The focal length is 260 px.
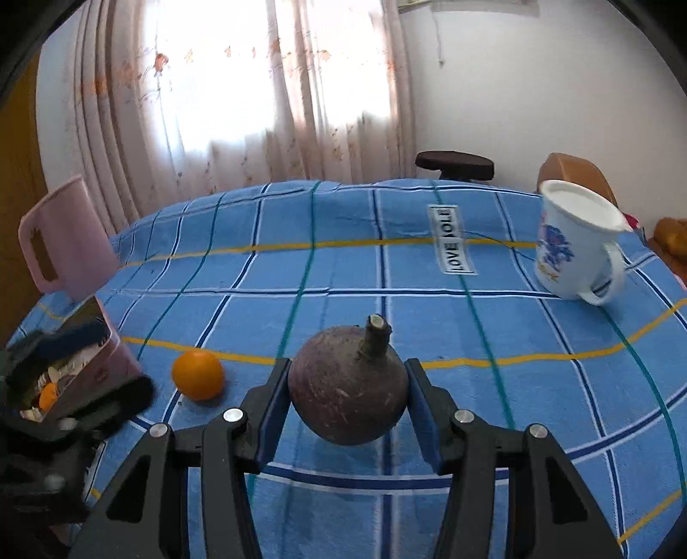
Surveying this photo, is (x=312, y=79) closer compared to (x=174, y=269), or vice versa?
(x=174, y=269)

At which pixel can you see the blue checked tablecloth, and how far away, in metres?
(387, 267), 0.259 metres

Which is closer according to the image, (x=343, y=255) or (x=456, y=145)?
(x=343, y=255)

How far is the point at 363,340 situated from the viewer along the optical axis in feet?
0.288

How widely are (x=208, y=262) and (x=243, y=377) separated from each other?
0.659 feet

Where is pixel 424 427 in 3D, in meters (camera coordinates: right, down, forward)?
(0.026, 0.044, 0.078)

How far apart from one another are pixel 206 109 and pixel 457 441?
1302mm

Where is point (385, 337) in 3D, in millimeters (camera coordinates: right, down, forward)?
(13, 13, 84)

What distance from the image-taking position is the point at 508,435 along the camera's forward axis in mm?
65

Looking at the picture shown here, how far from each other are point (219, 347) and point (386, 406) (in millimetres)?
162

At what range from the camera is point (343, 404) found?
0.278 feet

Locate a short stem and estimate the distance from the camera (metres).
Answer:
(375, 339), 0.084 metres

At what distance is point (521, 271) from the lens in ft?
0.771

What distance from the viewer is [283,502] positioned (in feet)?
0.344

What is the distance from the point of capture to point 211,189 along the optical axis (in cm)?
101.0

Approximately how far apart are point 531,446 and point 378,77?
7.253 ft

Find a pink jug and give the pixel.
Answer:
(65, 241)

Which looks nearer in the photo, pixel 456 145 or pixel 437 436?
pixel 437 436

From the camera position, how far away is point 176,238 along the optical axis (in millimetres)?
347

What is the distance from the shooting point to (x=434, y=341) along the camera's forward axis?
0.180 metres
